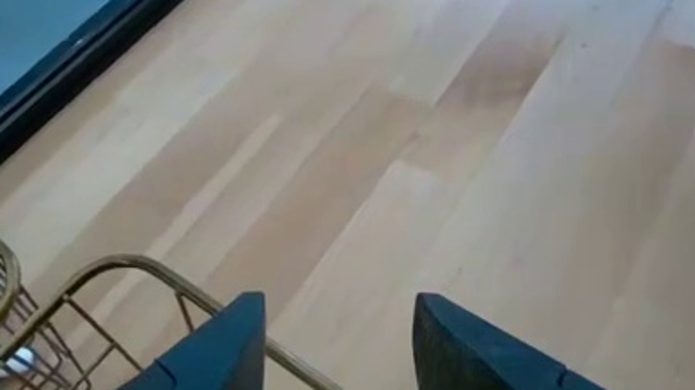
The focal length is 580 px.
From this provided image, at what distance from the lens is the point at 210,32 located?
18.13 inches

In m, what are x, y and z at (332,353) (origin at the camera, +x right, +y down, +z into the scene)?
(-0.009, 0.083, 0.297)

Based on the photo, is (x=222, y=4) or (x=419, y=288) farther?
(x=222, y=4)

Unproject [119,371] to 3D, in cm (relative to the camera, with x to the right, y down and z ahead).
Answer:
(-12.5, 9.7, 29.7)

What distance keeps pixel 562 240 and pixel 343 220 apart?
122 mm

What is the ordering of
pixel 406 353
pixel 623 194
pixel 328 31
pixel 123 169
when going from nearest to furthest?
pixel 406 353 < pixel 623 194 < pixel 123 169 < pixel 328 31

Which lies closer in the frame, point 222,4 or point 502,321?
point 502,321

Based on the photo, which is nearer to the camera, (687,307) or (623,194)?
(687,307)

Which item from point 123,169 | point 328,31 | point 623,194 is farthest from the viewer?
point 328,31

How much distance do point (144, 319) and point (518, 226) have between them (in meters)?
0.219

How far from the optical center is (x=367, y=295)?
316mm

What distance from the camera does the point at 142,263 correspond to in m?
0.184

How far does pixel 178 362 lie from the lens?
73mm

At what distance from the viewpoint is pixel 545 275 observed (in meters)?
0.318

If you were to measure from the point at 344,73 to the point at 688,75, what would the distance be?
220 millimetres

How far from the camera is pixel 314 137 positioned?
0.387 metres

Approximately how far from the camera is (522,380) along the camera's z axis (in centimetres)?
7.2

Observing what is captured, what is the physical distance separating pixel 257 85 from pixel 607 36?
24.5 centimetres

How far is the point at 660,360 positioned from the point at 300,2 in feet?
1.162

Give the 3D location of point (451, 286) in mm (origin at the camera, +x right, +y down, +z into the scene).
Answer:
(55, 50, 317)

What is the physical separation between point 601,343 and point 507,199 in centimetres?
9.4

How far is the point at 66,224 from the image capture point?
35.5 centimetres

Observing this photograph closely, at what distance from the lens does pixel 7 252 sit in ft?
0.631
